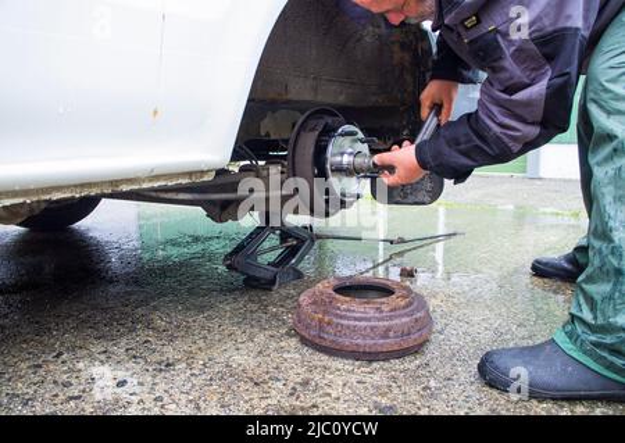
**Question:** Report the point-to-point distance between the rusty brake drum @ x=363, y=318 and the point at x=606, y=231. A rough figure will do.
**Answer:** ~0.6 m.

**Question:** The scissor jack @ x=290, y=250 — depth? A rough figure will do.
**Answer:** ~2.5 m.

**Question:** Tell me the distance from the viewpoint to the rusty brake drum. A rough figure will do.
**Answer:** ~1.9 m.

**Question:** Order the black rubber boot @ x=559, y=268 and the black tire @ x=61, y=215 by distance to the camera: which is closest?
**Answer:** The black rubber boot.

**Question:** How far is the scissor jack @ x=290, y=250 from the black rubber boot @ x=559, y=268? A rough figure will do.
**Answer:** ~0.8 m.

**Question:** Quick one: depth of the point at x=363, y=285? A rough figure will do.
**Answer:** ~2.1 m.

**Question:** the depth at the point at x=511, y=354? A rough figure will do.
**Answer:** ~1.8 m.

